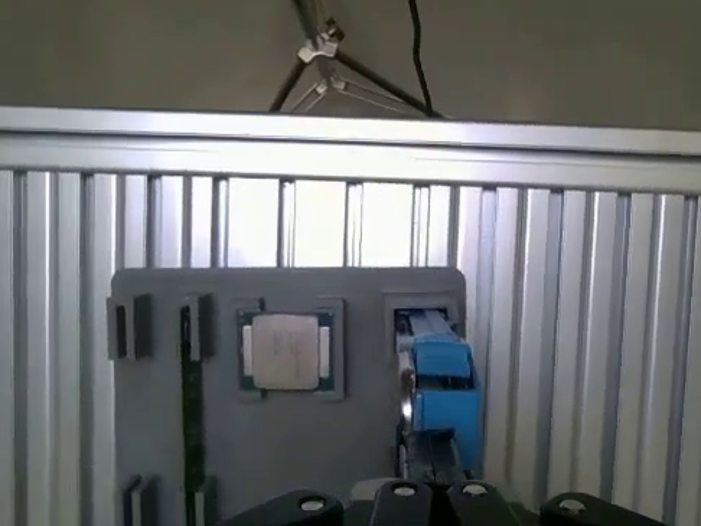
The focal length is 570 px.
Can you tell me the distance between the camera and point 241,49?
1.155 metres

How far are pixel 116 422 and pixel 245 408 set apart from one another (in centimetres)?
7.7

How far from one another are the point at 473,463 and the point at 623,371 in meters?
0.198

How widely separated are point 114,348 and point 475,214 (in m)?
0.215

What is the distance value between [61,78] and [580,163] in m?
1.151

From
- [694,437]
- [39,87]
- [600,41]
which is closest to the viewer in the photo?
[694,437]

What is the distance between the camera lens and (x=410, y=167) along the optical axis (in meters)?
0.334

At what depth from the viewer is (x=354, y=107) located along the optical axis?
979 mm

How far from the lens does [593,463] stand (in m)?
0.331

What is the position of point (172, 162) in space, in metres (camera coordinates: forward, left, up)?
(0.340, 0.103, 0.059)

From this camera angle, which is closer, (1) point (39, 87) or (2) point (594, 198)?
(2) point (594, 198)

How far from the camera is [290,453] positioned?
33.1 centimetres

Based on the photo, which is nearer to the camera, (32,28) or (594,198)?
(594,198)

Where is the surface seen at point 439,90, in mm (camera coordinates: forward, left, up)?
(1120, -174, 338)

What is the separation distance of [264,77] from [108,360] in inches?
35.96

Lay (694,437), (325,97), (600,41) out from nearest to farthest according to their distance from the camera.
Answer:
1. (694,437)
2. (325,97)
3. (600,41)

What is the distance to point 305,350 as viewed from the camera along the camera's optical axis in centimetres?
31.6

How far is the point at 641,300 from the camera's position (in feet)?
1.079

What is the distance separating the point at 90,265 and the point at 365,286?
164 millimetres

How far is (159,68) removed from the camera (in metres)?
1.166

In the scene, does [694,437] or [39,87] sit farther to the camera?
[39,87]

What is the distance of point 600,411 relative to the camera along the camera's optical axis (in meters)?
0.330

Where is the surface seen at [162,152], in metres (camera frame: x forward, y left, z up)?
(0.341, 0.109, 0.065)
